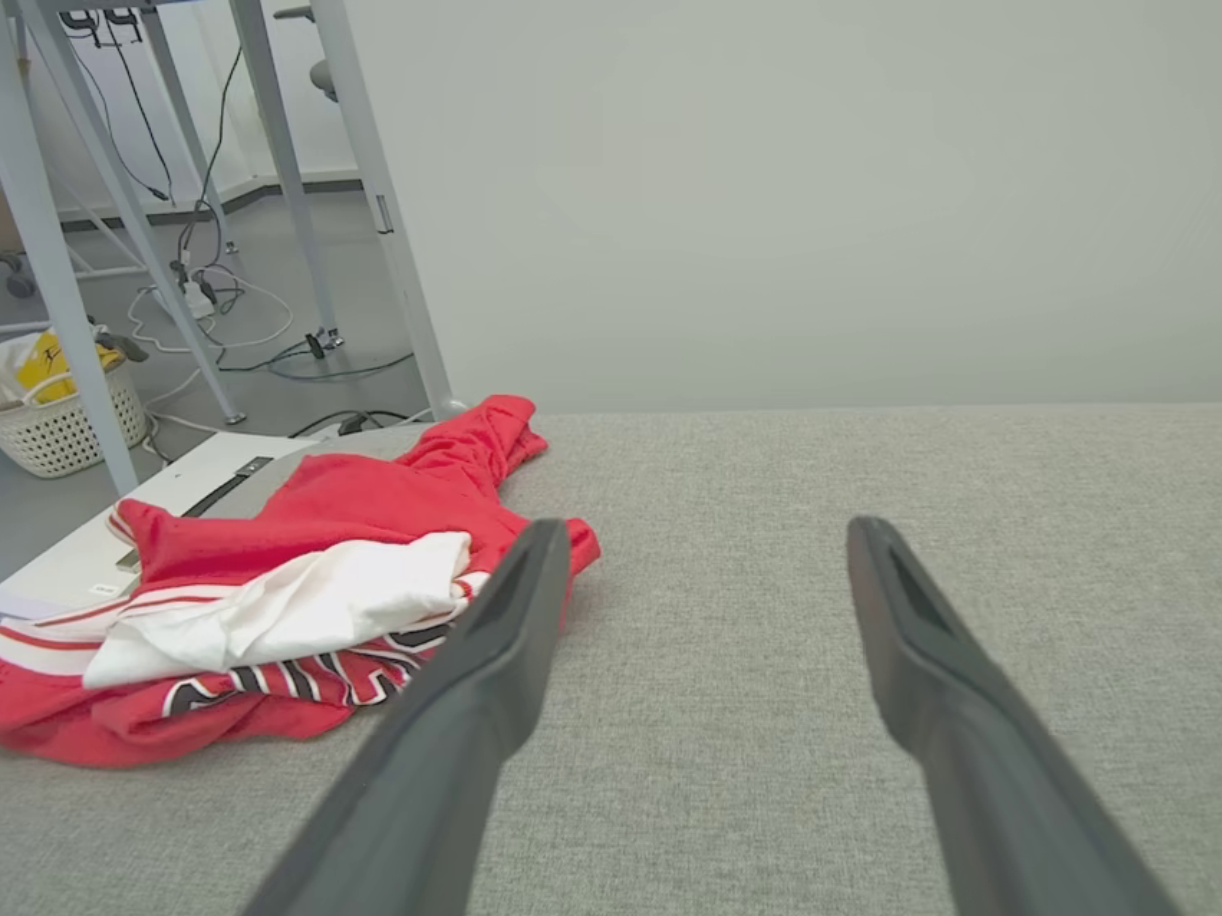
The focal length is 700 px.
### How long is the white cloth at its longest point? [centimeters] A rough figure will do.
14 centimetres

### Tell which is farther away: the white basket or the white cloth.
the white basket

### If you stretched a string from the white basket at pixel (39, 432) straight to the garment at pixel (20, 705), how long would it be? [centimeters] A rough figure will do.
118 centimetres

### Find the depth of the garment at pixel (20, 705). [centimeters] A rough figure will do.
27 centimetres

